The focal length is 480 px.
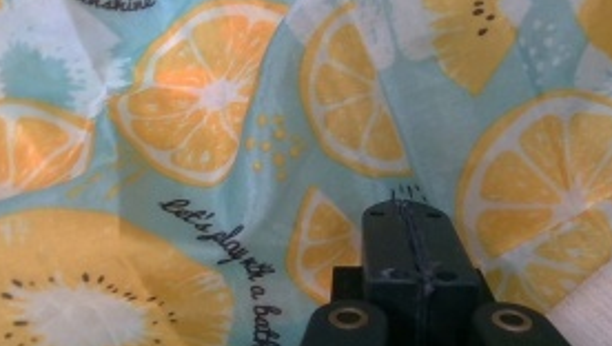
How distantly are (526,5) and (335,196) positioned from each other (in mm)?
66

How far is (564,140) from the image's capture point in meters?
0.11

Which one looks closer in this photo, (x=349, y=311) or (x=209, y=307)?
(x=349, y=311)

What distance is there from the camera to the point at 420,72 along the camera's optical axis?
0.389 feet

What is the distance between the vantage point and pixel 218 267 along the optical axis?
0.413 feet

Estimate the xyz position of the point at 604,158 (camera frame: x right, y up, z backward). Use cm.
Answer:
(7.2, 0.4, -11.0)

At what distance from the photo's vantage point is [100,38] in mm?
152

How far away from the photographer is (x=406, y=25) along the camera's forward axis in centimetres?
11.7

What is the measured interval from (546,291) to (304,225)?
2.42 inches

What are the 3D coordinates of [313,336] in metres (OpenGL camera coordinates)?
(0.001, -0.023, -0.066)

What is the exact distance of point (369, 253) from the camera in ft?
0.27

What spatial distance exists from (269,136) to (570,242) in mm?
78

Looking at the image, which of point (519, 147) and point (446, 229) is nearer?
point (446, 229)

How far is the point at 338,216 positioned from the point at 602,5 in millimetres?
82

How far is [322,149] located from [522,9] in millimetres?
59

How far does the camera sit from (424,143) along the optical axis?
4.70 inches

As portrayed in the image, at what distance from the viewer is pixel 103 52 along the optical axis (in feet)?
0.50

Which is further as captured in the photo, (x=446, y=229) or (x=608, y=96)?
(x=608, y=96)

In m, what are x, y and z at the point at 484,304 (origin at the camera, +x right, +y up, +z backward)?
(0.027, -0.020, -0.071)

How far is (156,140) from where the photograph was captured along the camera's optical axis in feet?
0.46

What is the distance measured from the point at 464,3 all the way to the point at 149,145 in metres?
0.09
